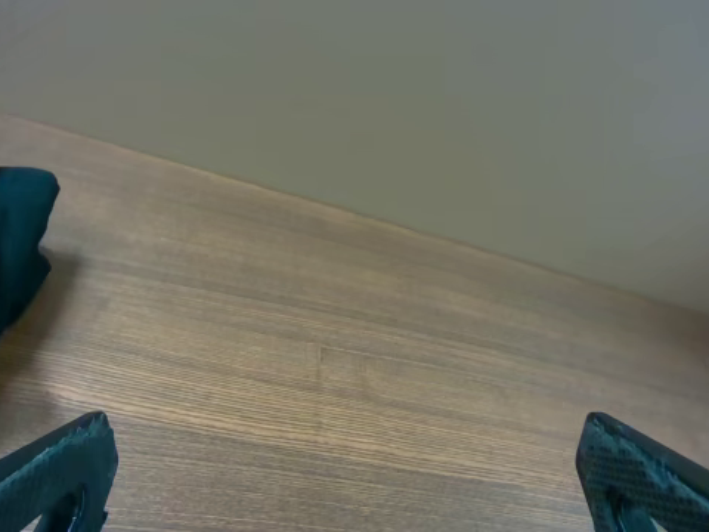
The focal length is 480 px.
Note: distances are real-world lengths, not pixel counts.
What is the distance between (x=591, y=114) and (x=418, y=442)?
0.461m

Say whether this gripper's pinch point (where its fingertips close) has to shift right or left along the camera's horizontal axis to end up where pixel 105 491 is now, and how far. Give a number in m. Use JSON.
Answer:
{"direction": "left", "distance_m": 0.047}

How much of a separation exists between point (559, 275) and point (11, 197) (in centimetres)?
65.4

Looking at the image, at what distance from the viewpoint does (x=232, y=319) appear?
0.378m

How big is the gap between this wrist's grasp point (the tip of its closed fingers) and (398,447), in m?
0.249

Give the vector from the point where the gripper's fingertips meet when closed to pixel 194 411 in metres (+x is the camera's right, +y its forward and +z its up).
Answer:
(-0.097, 0.199, -0.056)

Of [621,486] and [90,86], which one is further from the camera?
[90,86]

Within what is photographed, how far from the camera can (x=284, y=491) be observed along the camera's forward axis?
270 mm

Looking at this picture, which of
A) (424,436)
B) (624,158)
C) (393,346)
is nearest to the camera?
(424,436)

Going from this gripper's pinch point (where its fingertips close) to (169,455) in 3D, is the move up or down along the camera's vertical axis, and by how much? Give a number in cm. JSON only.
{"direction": "down", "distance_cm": 7.2}

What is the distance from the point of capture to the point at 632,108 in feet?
1.896

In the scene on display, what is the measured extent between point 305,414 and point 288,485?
55 millimetres

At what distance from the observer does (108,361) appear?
303mm

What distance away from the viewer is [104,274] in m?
0.372

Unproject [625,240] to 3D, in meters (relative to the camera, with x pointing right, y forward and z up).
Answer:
(0.387, 0.683, 0.037)

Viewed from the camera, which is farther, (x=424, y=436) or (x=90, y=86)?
(x=90, y=86)

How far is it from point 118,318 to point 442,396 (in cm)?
25.2

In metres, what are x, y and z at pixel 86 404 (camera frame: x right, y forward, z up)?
(-0.155, 0.273, -0.080)

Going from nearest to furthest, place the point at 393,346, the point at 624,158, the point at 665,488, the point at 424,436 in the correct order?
the point at 665,488 < the point at 424,436 < the point at 393,346 < the point at 624,158

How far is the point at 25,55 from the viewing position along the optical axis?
1.677 feet

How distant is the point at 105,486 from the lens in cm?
9.2

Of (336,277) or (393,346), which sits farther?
(336,277)

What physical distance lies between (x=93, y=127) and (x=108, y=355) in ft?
1.188

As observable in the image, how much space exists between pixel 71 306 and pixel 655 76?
64.5cm

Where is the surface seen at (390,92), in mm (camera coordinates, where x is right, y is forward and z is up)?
(42, 554, 200)

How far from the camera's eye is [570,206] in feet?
2.128

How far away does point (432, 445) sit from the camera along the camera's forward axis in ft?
1.106
